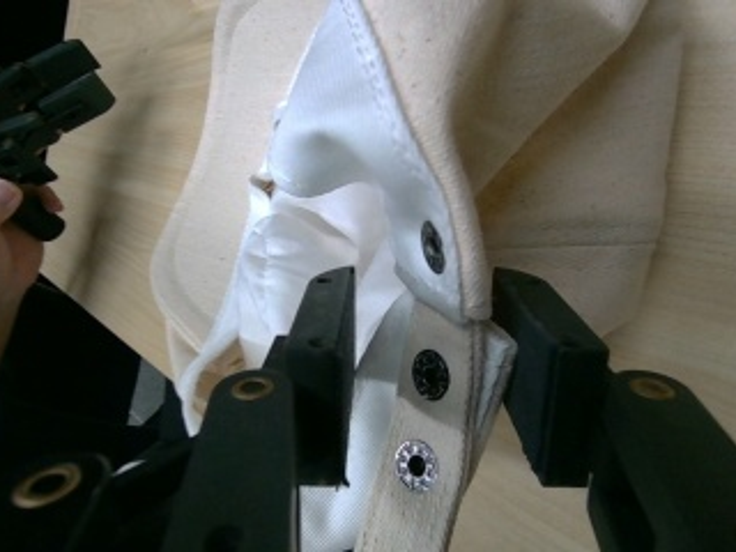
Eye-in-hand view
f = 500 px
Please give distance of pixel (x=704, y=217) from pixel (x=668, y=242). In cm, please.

Looks like 1.1 cm.

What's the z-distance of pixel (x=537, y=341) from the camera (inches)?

Estimated at 3.0 in.

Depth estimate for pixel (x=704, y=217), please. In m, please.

Roughly 0.131 m from the viewpoint.

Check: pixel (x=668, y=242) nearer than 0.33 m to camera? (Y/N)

Y

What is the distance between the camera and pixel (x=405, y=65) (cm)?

Close to 8.0 cm.

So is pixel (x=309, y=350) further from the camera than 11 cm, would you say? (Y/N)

N

